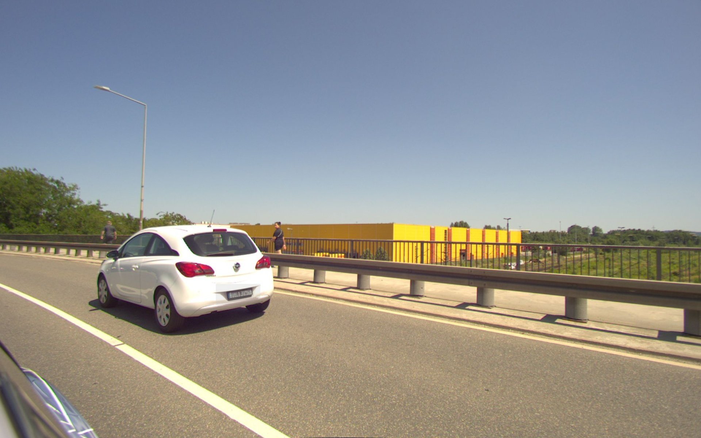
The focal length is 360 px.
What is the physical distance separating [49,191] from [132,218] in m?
13.1

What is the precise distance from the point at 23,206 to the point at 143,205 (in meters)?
28.2

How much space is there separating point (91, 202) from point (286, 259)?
52.4 meters

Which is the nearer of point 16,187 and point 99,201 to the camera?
point 16,187

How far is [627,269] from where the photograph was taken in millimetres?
7092

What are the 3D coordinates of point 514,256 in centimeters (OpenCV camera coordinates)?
(393, 86, 843)

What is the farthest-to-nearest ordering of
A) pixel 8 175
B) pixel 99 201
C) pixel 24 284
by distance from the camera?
pixel 99 201 → pixel 8 175 → pixel 24 284

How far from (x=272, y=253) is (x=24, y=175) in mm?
57173

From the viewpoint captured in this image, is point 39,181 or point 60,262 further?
point 39,181

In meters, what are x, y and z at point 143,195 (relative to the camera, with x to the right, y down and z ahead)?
(-11.59, -1.24, 20.93)

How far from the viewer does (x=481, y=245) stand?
8.92 metres

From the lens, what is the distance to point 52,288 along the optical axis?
29.4 ft

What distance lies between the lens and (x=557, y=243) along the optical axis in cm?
793

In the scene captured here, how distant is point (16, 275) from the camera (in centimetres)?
1166

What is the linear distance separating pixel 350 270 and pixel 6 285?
30.5 feet

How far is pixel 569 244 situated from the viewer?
7.68 metres

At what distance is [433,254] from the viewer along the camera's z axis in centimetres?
973

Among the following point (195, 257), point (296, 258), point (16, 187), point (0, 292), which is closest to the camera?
point (195, 257)

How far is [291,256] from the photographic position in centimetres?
532

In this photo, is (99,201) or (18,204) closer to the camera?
(18,204)

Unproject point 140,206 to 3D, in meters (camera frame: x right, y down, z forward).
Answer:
(-11.67, -0.61, 20.72)

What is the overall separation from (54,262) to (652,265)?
21.1m

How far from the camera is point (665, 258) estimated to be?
21.9 feet
